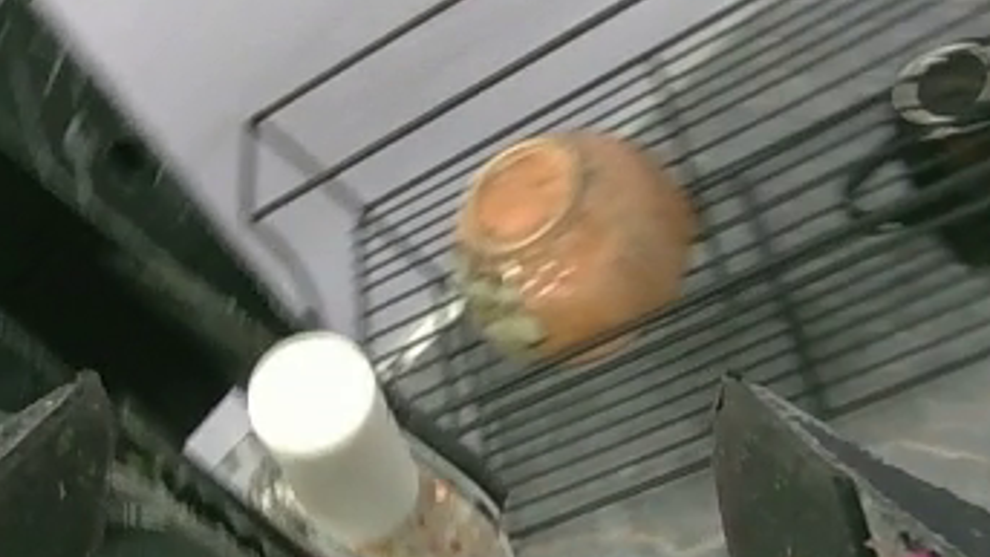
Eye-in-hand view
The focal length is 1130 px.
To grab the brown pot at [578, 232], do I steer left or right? right
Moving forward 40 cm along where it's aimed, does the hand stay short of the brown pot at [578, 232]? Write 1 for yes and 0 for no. 0
